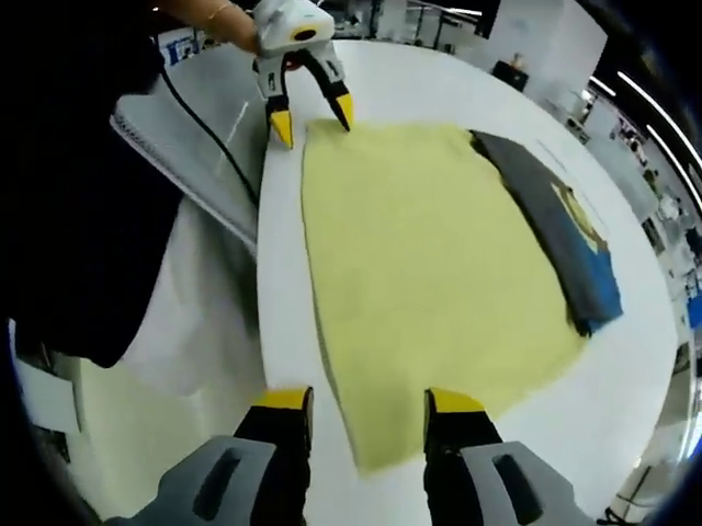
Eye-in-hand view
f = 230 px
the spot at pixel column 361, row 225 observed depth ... 17.8 cm.
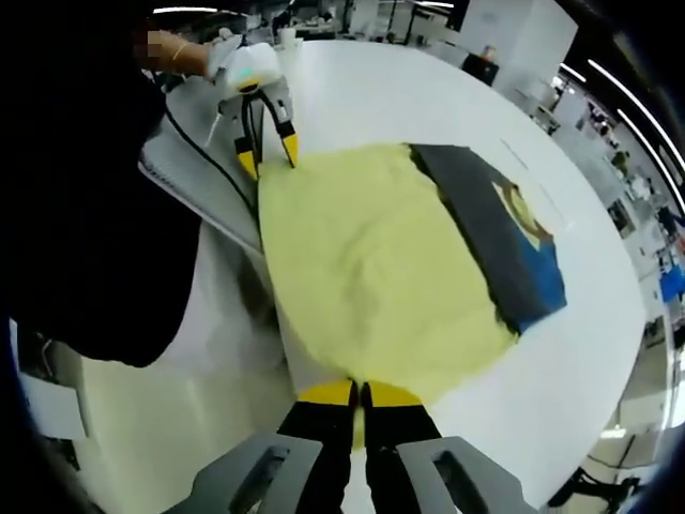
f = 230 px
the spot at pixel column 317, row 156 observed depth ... 29.2 cm.
